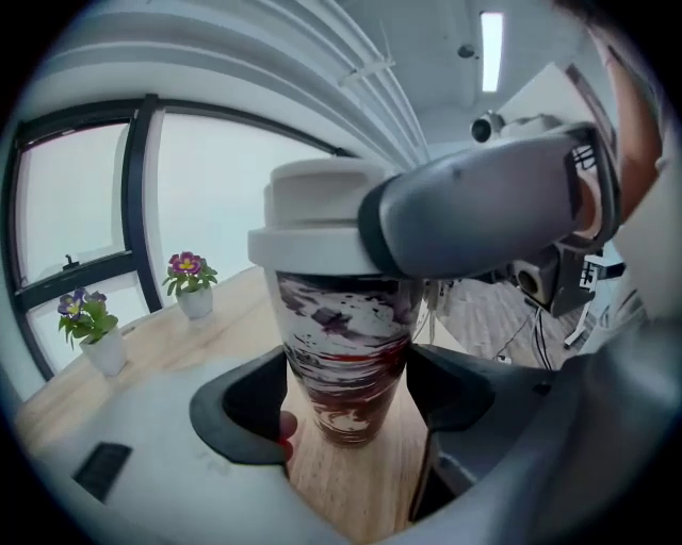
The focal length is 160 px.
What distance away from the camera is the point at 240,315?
0.326m

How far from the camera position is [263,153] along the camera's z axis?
997 millimetres

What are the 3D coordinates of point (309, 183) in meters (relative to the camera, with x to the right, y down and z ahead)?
(-0.012, -0.030, 0.051)

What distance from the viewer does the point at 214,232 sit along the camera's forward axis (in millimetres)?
859

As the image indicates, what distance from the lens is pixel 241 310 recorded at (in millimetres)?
349

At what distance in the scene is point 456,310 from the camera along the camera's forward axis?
59.92 inches

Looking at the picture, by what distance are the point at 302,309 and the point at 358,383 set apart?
0.054m

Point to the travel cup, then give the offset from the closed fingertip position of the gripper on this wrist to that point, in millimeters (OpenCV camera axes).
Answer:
(346, 352), offset (-7, -16, -43)

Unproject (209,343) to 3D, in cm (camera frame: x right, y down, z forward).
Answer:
(-24.4, 13.3, 22.6)

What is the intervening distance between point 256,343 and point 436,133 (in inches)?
150.27

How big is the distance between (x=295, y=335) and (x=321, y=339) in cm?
1.4

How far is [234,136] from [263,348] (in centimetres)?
135.4

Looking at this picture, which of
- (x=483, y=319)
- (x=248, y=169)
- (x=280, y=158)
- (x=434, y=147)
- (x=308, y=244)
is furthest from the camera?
(x=434, y=147)

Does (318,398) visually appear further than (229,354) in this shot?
No

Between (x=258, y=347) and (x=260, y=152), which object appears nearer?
(x=258, y=347)

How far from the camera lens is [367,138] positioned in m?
1.495

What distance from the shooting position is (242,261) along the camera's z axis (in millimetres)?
1046

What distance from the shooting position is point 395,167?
2.211 metres
